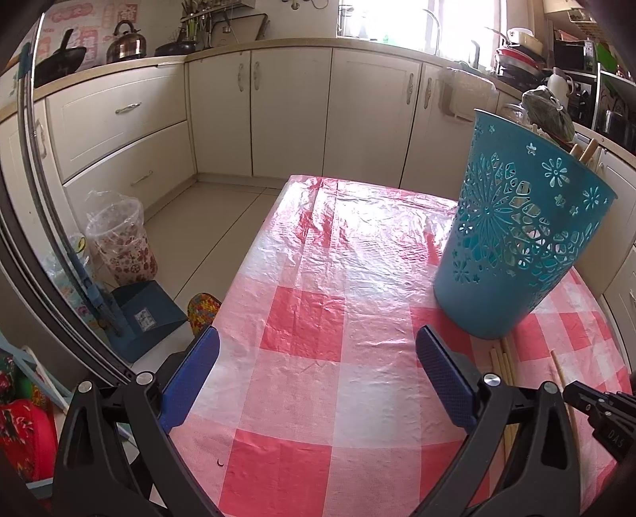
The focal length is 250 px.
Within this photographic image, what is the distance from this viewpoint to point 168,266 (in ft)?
2.600

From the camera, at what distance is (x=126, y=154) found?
2.358 ft

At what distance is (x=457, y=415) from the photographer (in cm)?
6.2

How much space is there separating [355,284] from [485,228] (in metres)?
0.114

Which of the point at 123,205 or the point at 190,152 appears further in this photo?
the point at 190,152

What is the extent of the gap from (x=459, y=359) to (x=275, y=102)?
45.41 inches

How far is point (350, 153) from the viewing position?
1.028 metres

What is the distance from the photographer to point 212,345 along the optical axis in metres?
0.103

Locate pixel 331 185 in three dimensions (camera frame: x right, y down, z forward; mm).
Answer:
(22, -102, 334)

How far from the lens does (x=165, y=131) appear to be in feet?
2.948

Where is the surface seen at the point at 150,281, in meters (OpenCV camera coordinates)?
(-0.572, 0.081, 0.704)

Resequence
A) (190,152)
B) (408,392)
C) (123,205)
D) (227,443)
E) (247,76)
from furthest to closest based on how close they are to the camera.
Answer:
(190,152), (247,76), (123,205), (408,392), (227,443)

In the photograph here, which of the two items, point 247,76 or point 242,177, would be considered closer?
point 247,76

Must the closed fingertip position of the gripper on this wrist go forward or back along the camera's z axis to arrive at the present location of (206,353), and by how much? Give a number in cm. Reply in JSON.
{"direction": "back", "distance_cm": 3.5}

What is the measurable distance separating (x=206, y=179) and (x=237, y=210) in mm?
412

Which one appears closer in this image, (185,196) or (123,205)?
(123,205)

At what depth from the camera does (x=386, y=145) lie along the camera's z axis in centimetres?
96.2

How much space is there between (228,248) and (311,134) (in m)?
0.615

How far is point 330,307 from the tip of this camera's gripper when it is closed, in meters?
0.055

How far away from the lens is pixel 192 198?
116.2 cm

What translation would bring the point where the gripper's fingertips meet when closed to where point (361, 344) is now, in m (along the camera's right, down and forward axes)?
(0.032, 0.025, 0.032)

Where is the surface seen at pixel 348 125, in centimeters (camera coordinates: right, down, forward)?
(13.8, -57.4, 94.4)

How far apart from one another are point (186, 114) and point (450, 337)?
4.649 feet

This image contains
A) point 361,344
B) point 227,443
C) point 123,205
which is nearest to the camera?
point 227,443

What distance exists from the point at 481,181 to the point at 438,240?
0.481ft

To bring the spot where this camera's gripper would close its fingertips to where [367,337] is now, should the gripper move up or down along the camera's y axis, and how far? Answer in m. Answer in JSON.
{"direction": "down", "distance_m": 0.022}

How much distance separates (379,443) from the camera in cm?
10.8
